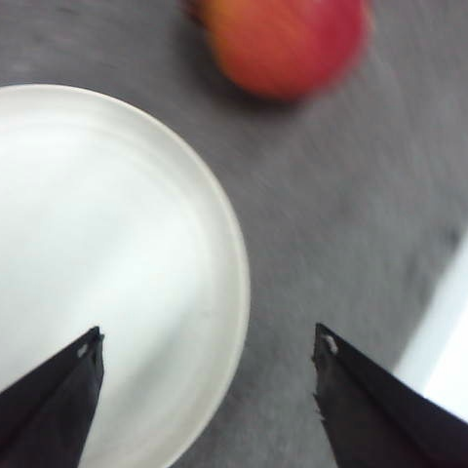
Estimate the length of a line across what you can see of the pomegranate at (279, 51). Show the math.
Actual size ≈ 7.3 cm
Opposite edges: (212, 51), (361, 51)
Apparent size = 361 − 212 = 149 px
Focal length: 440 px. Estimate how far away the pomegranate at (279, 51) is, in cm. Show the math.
Depth = focal length × actual size / apparent size = 440 × 7.3 / 149 = 21.6 cm
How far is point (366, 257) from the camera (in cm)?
23.7
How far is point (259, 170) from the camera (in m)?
0.248
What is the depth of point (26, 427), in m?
0.080
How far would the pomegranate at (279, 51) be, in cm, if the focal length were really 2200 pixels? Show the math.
Depth = focal length × actual size / apparent size = 2200 × 7.3 / 149 = 107.8 cm
